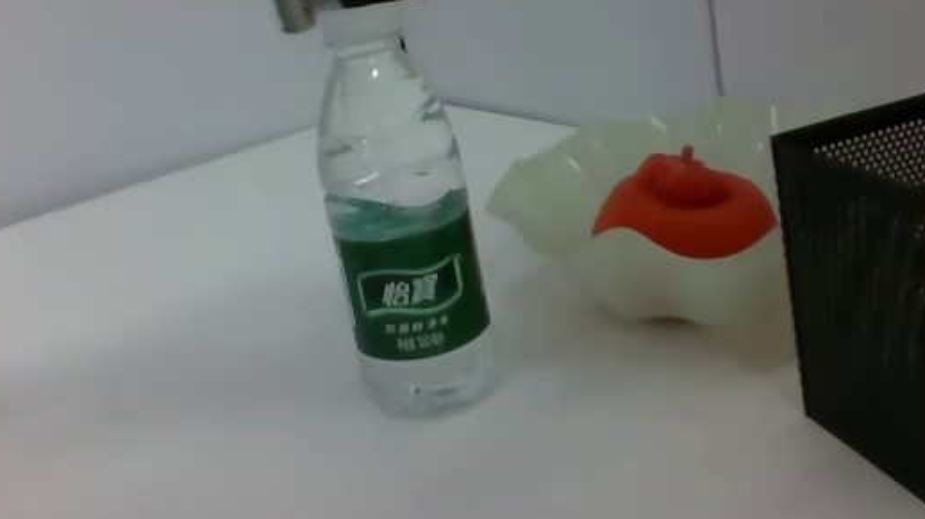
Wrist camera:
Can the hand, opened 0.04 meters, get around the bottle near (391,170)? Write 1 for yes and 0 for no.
0
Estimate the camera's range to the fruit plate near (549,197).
~0.564 meters
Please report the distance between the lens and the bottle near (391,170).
~0.421 meters
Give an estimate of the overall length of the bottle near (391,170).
~0.169 meters
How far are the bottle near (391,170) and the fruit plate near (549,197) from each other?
~0.164 meters
